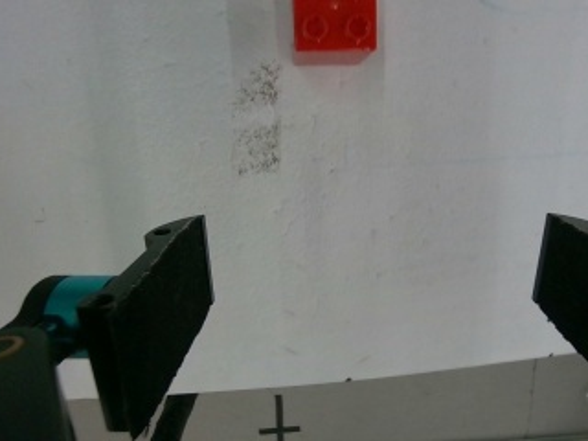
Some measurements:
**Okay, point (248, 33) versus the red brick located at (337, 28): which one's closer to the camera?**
The red brick located at (337, 28), by the look of it.

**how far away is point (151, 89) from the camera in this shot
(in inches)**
7.6 in or so.

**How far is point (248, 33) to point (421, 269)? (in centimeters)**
Best guess: 14.8 cm.

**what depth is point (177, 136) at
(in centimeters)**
The camera is 19.7 cm from point (177, 136).

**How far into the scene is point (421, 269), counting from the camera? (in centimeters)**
I'd say 21.5 cm.

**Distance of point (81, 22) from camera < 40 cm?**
Yes

